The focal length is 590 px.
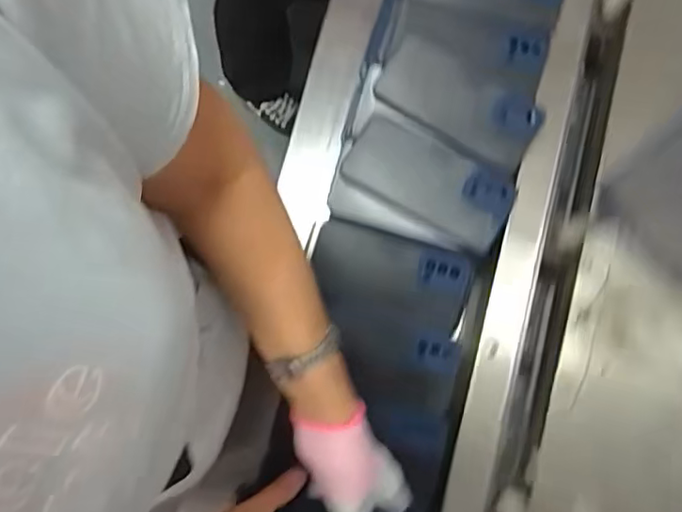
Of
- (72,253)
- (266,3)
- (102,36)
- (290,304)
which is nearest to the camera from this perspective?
(72,253)

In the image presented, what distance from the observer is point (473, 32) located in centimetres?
58.9

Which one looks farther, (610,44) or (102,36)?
(610,44)

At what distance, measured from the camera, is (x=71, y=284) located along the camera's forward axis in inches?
8.12

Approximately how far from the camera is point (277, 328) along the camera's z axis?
1.373ft

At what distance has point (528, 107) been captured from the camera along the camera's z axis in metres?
0.57

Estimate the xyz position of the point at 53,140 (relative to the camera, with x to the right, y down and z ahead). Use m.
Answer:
(-0.097, -0.039, 0.199)

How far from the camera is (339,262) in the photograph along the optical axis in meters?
0.58

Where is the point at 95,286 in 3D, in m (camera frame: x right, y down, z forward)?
(-0.089, 0.011, 0.216)

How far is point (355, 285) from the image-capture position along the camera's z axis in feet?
1.90

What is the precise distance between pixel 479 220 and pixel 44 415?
1.408 feet

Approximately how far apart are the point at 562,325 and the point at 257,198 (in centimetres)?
37.1

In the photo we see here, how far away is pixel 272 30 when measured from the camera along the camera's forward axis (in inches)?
50.79

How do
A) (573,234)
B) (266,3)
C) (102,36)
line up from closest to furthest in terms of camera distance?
(102,36)
(573,234)
(266,3)

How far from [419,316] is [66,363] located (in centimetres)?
39.9

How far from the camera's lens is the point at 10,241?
7.31 inches

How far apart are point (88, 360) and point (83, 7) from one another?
0.13m

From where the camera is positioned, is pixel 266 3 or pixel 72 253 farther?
pixel 266 3

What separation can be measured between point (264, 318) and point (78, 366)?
20.4 centimetres

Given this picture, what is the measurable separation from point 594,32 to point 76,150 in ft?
1.95

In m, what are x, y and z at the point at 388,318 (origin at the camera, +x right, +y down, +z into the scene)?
(0.047, 0.060, 0.571)

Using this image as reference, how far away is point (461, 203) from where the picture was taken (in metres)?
0.56
